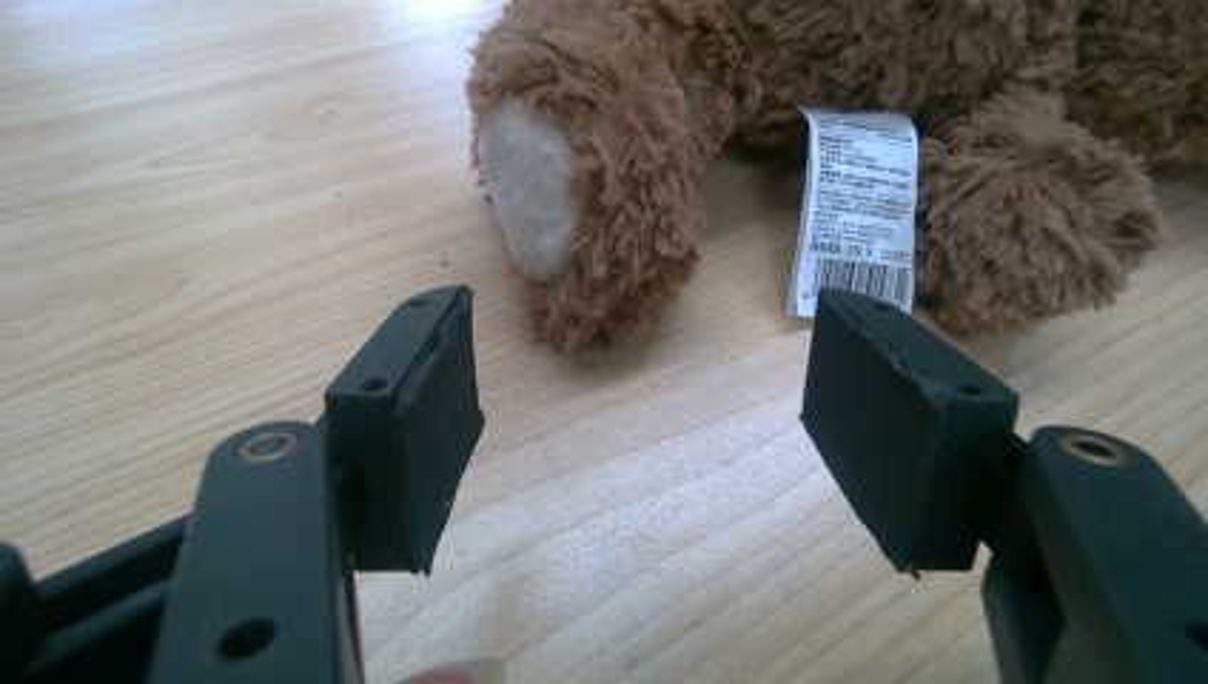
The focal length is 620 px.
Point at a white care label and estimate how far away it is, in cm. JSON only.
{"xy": [861, 166], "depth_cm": 18.4}
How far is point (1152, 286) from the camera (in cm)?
19.4
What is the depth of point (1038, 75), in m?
0.186
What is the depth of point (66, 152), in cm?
22.0
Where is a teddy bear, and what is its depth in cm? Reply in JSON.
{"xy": [1047, 89], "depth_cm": 18.7}
